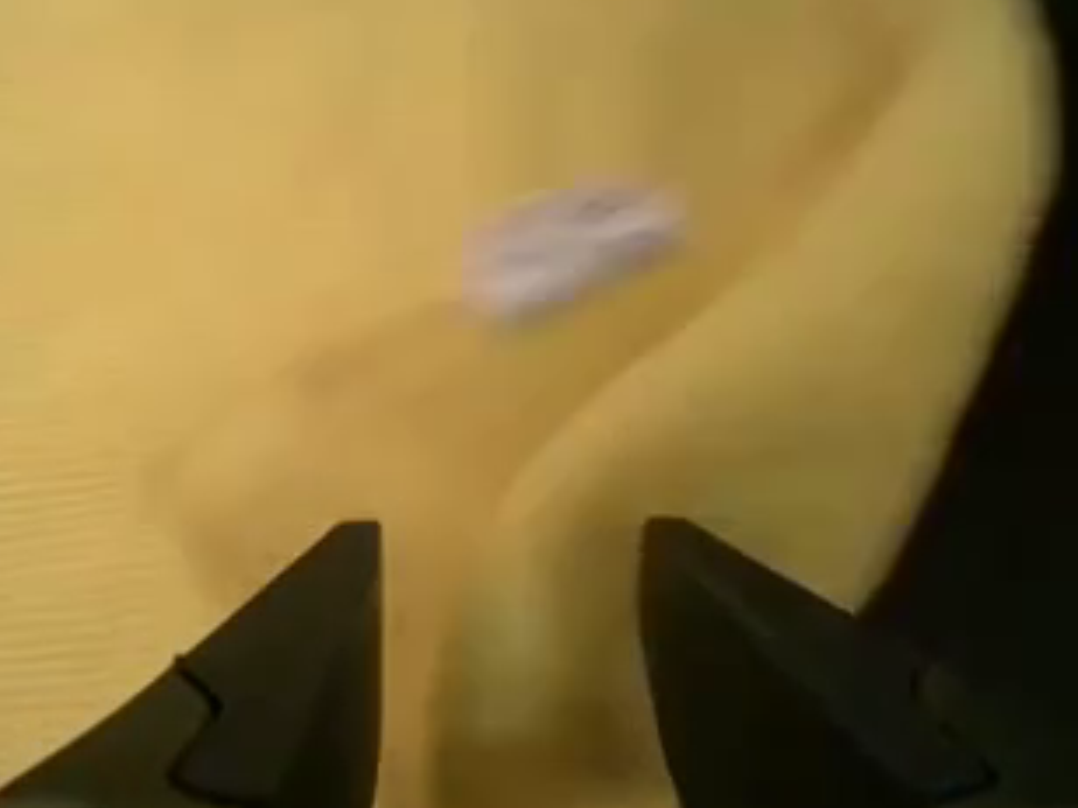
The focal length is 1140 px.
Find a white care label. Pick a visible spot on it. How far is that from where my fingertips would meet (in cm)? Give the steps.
Where the fingertips would meet: pixel (520, 580), depth ≈ 11.0 cm
White care label: pixel (582, 236), depth ≈ 13.5 cm
Forward = object depth - fingertip depth = 13.5 - 11.0 = 2.5 cm
Right of the fingertips ≈ 1.0 cm
Down from the fingertips ≈ -3.6 cm
Distance = √(forward² + right² + down²) = √(2.5² + 1.0² + (-3.6)²) = 4.5 cm
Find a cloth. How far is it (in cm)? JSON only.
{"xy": [215, 40], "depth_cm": 16.0}
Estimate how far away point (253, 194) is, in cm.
14.9
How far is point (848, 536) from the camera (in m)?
0.124
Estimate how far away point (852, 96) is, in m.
0.133
